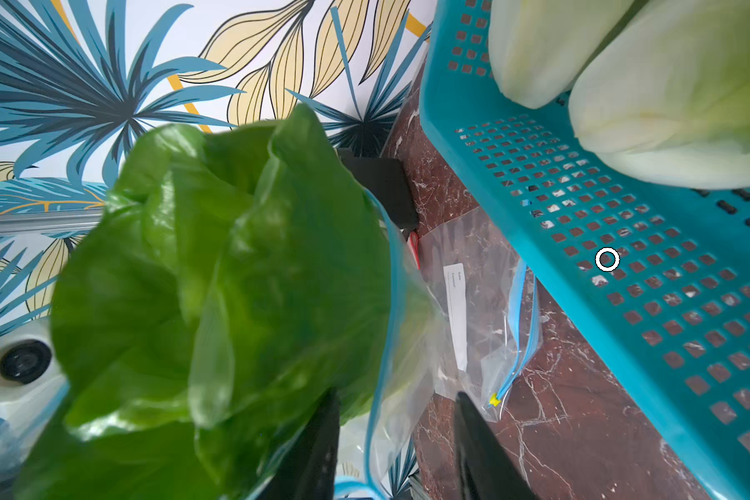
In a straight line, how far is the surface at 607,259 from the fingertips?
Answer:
0.148 metres
